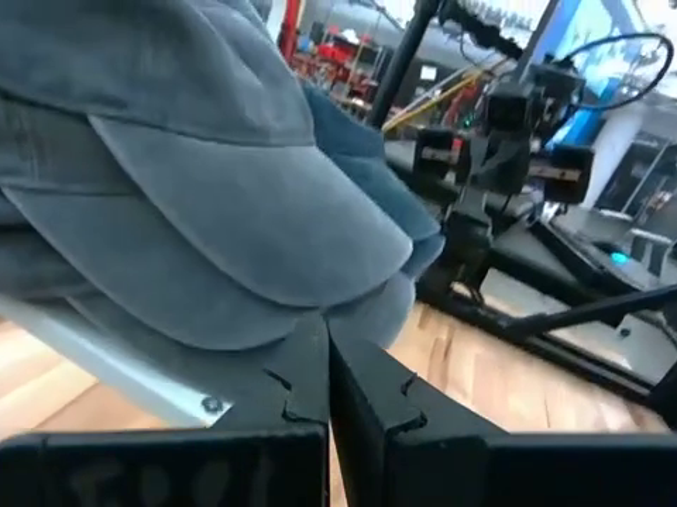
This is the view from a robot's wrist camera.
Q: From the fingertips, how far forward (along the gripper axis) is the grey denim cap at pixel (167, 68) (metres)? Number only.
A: 0.110
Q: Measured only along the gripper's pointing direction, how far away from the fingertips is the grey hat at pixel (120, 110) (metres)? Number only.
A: 0.100
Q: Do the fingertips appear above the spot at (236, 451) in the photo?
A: yes
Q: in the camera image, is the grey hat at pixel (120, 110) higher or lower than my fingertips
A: higher
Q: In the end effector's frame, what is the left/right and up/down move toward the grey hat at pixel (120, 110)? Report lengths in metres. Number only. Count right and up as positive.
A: (-0.080, 0.048)
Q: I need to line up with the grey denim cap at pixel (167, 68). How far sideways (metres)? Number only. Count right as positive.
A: -0.062
